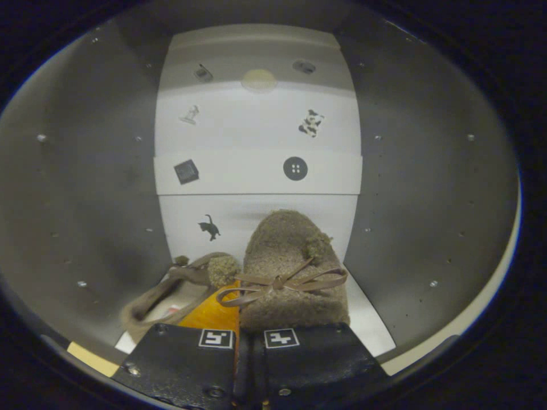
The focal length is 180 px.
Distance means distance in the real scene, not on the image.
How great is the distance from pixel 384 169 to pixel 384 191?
3.6 cm

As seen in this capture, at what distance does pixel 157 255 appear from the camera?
247mm

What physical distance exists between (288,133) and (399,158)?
6.46 inches

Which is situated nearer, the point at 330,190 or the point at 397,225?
the point at 397,225

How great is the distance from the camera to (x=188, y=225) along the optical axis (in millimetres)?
277

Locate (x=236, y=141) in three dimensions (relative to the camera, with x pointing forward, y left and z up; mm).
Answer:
(248, 51, 106)

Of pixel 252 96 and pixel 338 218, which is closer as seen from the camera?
pixel 252 96

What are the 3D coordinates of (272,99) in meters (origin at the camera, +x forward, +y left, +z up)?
(0.236, -0.004, 0.183)

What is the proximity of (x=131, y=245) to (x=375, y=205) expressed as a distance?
0.357 metres

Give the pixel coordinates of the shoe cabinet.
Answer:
(70, 216)

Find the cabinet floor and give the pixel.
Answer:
(370,324)

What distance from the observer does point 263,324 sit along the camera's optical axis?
0.076 metres

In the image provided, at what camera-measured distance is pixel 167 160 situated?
241 millimetres

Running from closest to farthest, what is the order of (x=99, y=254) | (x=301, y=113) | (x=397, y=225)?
(x=99, y=254) < (x=397, y=225) < (x=301, y=113)

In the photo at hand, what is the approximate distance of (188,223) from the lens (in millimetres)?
276

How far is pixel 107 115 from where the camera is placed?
118 mm

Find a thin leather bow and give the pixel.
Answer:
(284, 283)

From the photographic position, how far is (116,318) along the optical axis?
0.385 ft

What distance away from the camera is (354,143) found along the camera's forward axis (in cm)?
26.9

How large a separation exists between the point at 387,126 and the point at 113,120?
35.7cm

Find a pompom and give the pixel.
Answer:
(223,269)
